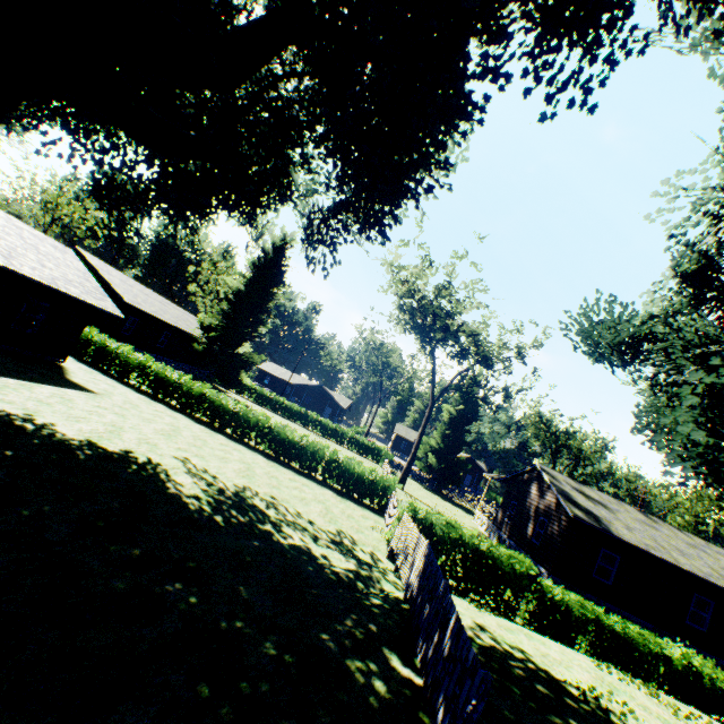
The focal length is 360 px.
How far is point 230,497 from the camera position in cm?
1217

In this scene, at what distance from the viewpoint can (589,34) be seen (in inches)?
276

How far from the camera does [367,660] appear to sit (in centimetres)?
553

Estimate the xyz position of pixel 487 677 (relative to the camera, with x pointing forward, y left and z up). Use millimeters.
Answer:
(4047, -1397, -3522)

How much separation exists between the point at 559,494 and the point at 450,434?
23.6 m

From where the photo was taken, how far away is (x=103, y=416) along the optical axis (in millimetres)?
14102

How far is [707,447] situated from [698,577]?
31.3ft

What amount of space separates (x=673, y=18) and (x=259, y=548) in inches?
495

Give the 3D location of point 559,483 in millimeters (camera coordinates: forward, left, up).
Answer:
(23031, -12559, -7737)

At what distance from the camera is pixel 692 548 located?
71.3 feet

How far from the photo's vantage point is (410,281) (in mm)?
34500

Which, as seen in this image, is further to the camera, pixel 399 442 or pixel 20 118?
pixel 399 442

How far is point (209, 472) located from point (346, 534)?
5730 mm

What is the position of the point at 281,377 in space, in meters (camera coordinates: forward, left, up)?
(77.38, 17.29, -3.26)

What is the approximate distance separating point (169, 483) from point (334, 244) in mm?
10275

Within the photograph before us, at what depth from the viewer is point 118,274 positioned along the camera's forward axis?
3266cm

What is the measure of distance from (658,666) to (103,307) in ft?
90.5

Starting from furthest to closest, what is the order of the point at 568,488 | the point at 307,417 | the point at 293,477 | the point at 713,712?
the point at 307,417 > the point at 568,488 > the point at 293,477 > the point at 713,712

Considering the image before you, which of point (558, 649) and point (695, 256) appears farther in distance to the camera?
point (695, 256)

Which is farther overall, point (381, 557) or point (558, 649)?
point (381, 557)

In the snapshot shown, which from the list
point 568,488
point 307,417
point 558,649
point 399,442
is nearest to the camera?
point 558,649

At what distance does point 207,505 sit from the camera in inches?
424

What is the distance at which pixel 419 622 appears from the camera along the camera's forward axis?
6.79 meters
